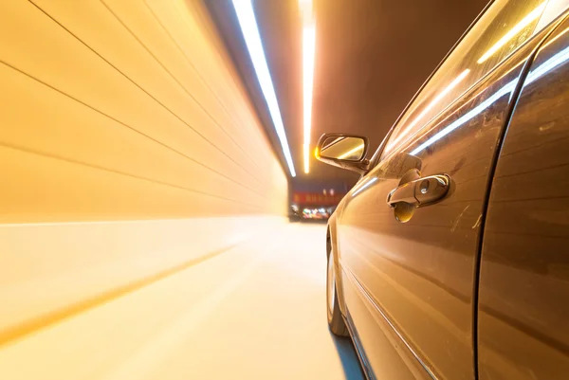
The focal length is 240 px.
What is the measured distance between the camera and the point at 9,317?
3.31ft

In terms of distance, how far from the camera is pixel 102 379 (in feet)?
3.80

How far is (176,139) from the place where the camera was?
8.22 ft

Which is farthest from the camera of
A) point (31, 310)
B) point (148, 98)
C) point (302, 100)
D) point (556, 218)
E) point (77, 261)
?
point (302, 100)

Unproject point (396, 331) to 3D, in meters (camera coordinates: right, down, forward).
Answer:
(0.28, 0.35, 0.59)

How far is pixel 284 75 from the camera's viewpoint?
474 centimetres

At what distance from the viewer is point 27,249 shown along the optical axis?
108 centimetres

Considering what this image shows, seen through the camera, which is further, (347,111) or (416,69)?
(347,111)

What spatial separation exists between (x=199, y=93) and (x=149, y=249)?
79.8 inches

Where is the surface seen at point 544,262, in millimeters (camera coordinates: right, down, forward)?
(309, 87, 281)

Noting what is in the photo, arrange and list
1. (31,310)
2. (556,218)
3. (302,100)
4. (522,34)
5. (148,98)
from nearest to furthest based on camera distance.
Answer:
(556,218)
(522,34)
(31,310)
(148,98)
(302,100)

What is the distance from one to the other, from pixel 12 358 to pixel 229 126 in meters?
3.72

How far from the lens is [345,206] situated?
158cm

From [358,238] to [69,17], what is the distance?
6.48 feet

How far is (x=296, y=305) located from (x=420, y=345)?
187cm

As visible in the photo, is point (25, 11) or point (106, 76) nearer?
point (25, 11)

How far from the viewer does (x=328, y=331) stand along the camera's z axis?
176 centimetres

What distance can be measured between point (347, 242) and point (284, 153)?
9.63m

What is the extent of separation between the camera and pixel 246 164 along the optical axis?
5438 mm

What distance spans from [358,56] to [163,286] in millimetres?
4541

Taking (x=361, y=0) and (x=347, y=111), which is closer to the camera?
(x=361, y=0)

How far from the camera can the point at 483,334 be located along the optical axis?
0.34m

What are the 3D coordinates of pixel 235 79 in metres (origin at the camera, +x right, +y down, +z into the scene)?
(-0.94, -2.13, 4.54)
